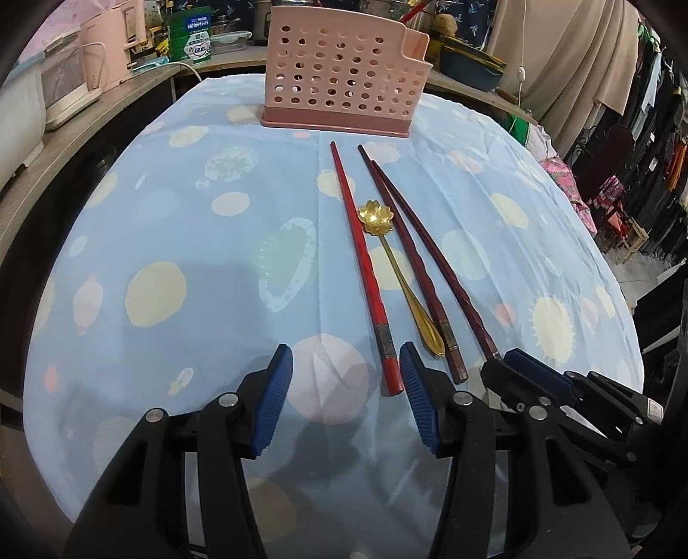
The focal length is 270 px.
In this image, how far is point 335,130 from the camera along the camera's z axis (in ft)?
0.880

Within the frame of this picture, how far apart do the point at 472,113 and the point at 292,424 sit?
2.127 ft

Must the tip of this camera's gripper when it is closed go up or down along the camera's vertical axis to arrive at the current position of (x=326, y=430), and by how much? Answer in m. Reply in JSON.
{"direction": "down", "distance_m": 0.039}

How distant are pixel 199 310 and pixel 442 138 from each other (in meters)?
0.351

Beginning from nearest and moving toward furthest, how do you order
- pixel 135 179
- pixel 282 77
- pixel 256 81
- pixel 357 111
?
pixel 135 179, pixel 282 77, pixel 357 111, pixel 256 81

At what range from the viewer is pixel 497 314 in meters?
0.167

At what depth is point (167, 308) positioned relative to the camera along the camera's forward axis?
0.131m

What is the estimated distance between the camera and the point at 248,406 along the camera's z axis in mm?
76

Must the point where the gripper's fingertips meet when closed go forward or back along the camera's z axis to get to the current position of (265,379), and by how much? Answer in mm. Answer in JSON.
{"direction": "back", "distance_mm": 40}

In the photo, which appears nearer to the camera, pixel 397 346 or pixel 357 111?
pixel 397 346

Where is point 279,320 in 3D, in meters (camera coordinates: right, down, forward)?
(-0.036, 0.023, 0.141)

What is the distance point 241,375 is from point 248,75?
1.767 feet

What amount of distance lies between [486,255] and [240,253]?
18.8 cm

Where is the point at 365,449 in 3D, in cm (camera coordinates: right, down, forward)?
(1.0, 8.4, 11.0)

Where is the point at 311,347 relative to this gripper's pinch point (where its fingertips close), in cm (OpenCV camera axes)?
(-1.7, 0.1, 0.6)

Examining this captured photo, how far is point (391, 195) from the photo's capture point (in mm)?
216

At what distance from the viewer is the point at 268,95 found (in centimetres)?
22.8

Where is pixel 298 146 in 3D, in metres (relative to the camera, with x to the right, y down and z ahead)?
(-0.046, -0.132, 0.237)

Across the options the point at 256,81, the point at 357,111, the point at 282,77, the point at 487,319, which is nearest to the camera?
the point at 487,319

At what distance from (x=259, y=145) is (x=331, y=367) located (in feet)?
0.717

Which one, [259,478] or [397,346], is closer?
[259,478]

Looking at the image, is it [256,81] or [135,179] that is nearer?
[135,179]

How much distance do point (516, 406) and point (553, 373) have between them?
39 mm

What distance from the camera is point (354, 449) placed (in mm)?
110

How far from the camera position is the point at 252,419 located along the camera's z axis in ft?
0.230

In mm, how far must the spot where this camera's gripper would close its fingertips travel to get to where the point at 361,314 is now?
27

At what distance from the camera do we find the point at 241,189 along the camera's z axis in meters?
0.192
